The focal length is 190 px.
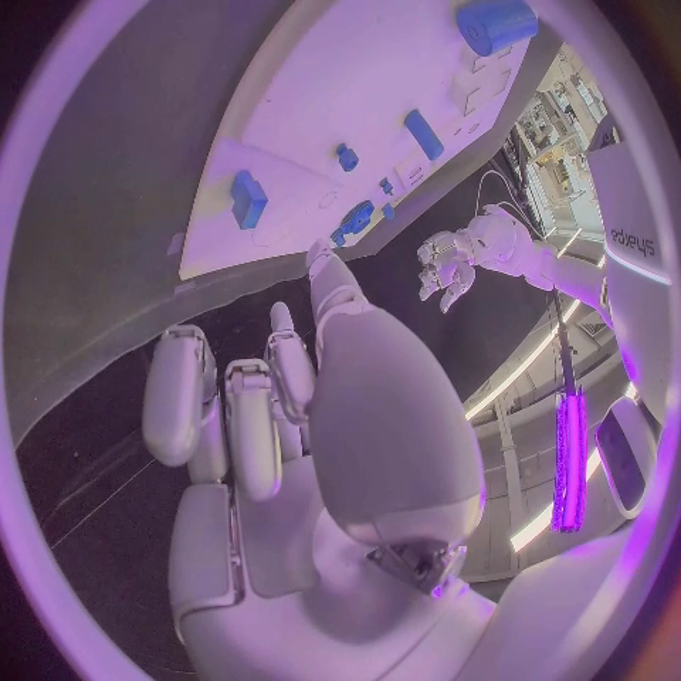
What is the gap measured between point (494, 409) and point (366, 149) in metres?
3.244

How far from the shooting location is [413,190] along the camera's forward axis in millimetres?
346

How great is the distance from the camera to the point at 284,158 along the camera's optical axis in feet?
0.336

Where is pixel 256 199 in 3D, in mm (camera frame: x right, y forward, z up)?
(-44, 92, 64)

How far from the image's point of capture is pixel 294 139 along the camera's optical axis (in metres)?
0.091

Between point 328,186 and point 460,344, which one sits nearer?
point 328,186

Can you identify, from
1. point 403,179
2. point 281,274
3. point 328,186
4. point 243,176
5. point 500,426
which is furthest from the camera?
point 500,426

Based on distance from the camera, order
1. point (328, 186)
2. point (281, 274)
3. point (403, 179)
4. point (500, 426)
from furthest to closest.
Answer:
1. point (500, 426)
2. point (281, 274)
3. point (403, 179)
4. point (328, 186)

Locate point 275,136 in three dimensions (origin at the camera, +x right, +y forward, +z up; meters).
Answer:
(-0.033, 0.082, 0.092)

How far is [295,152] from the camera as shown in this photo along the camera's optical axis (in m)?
0.103

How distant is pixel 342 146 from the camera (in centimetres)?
12.0

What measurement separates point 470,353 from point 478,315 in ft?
0.729

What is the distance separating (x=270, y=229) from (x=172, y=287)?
104mm

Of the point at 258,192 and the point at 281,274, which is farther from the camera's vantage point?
the point at 281,274

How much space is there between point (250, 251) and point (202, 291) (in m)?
0.065

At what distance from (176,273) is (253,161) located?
3.84 inches

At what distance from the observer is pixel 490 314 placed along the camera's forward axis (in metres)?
1.043

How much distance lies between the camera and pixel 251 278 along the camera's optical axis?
0.822ft

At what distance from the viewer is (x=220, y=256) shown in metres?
0.149

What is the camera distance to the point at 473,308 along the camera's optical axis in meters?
1.052

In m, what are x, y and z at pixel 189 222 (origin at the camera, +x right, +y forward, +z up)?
(-0.096, 0.096, 0.062)

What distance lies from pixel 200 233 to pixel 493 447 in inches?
130.49

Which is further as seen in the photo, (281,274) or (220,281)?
(281,274)
